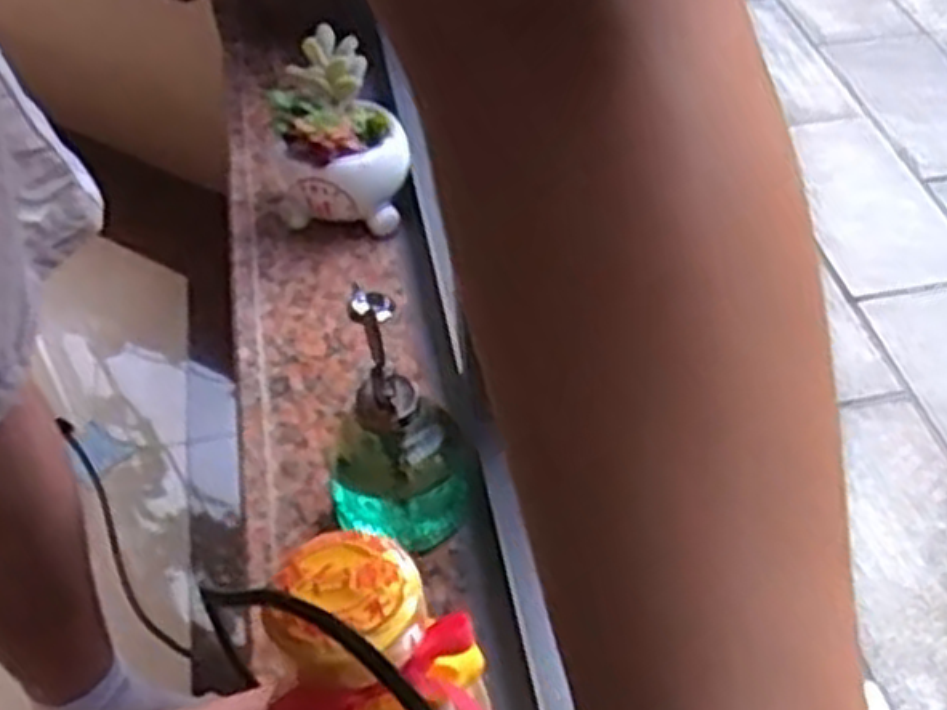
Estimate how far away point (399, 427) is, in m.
0.58
